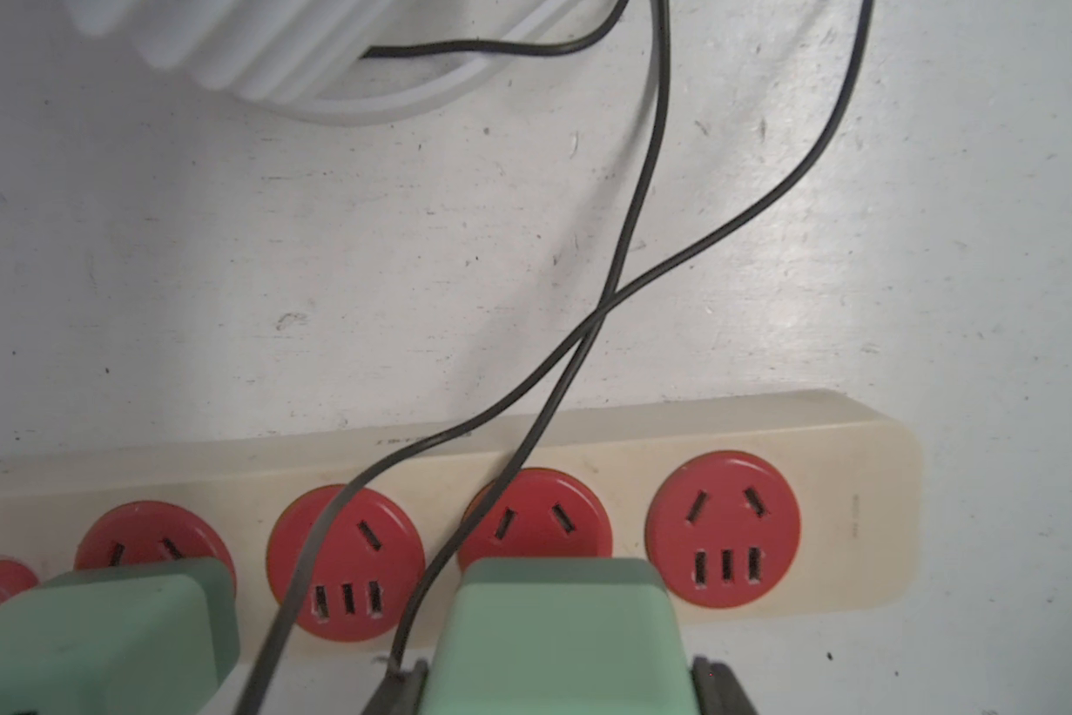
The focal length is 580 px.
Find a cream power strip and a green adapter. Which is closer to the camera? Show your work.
Cream power strip: at (761, 490), depth: about 13.7 cm
Green adapter: at (557, 711), depth: about 7.6 cm
Comparison: 7.6 < 13.7
Closer: green adapter
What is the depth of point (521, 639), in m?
0.092
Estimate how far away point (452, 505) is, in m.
0.138
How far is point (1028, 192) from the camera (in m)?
0.155
